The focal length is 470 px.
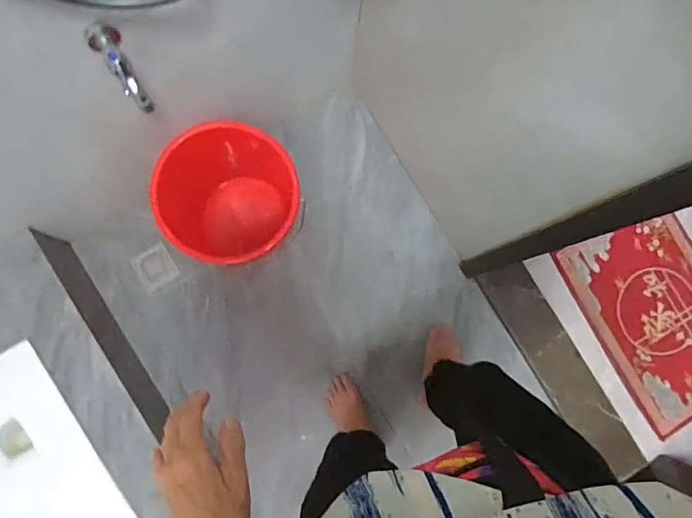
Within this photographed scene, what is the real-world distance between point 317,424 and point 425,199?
25.85 inches

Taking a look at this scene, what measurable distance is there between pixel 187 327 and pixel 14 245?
42.6 cm

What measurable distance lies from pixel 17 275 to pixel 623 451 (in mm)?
1540

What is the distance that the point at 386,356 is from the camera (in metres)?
1.232

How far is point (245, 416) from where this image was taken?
4.073 ft

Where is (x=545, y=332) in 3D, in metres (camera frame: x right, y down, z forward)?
(0.552, 0.206, 1.285)

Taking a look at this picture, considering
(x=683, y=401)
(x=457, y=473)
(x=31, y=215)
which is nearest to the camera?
(x=457, y=473)

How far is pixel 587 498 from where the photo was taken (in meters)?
0.282

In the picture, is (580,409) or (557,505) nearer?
(557,505)

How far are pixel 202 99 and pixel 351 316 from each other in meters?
0.627

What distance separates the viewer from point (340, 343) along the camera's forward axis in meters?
1.243

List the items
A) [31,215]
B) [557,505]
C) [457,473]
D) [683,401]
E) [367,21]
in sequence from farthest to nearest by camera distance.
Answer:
1. [683,401]
2. [31,215]
3. [367,21]
4. [457,473]
5. [557,505]

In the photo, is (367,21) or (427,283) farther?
(427,283)

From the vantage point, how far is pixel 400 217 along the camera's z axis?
130.5 cm

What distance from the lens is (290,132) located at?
1.214m

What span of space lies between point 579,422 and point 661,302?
40.7 centimetres

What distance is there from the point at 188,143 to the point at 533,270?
92.7cm

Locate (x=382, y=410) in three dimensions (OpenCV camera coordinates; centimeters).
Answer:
(9.6, 39.6, 120.8)

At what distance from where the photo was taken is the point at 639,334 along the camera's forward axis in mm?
1278

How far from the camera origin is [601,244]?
4.228 ft

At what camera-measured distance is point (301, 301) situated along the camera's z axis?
1.256 m

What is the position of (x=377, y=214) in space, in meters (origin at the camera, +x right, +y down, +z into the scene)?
(0.086, -0.120, 1.306)

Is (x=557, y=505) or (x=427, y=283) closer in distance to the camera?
(x=557, y=505)
